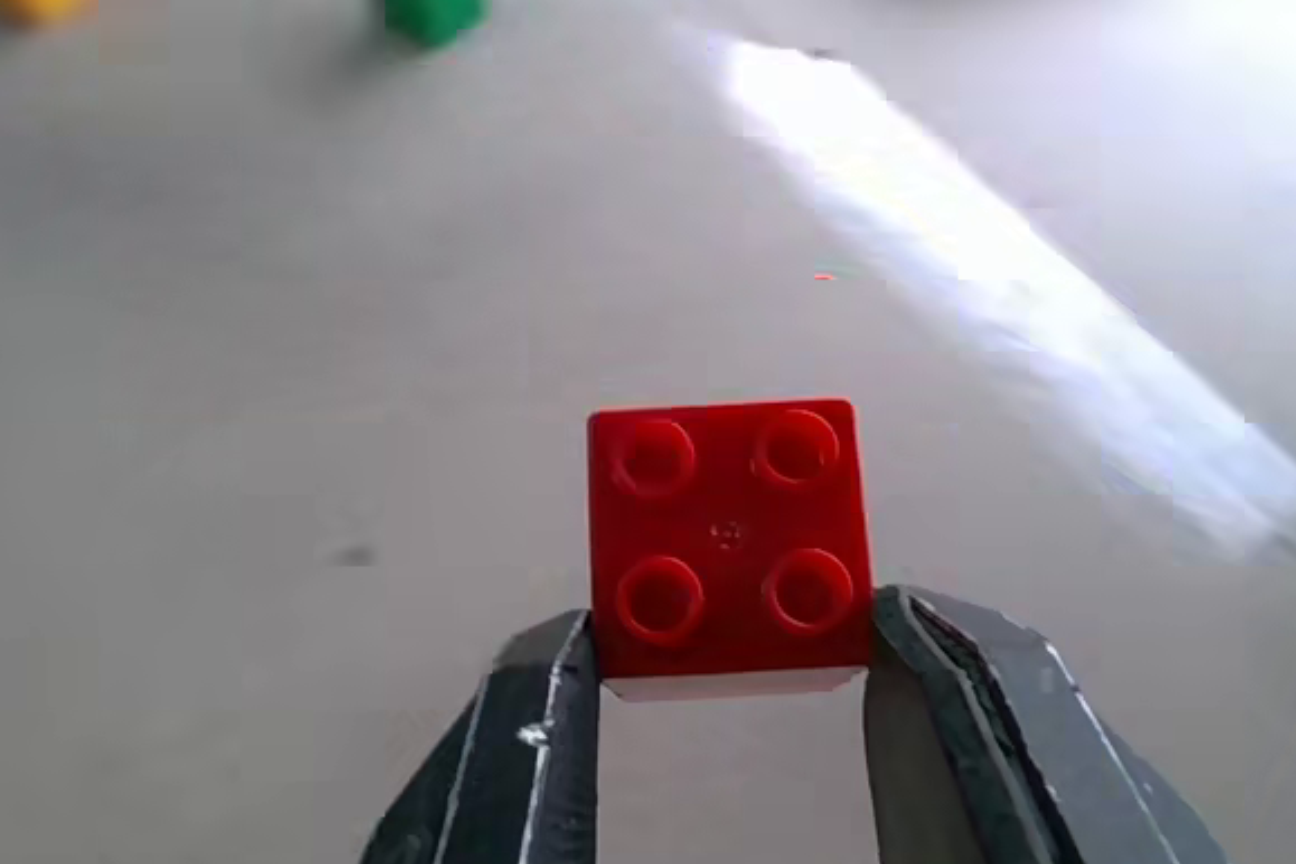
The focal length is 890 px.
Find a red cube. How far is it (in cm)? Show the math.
Location: (728, 509)
Edges: (592, 546), (864, 532)
Size in the image = √((864 - 592)² + (546 - 532)²) = 272 px
Physical size ≈ 3.0 cm
Depth = focal length × physical size / size in the image = 890 × 3.0 / 272 = 9.8 cm
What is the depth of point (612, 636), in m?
0.095
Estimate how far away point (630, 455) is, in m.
0.099
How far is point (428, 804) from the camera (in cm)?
6.7
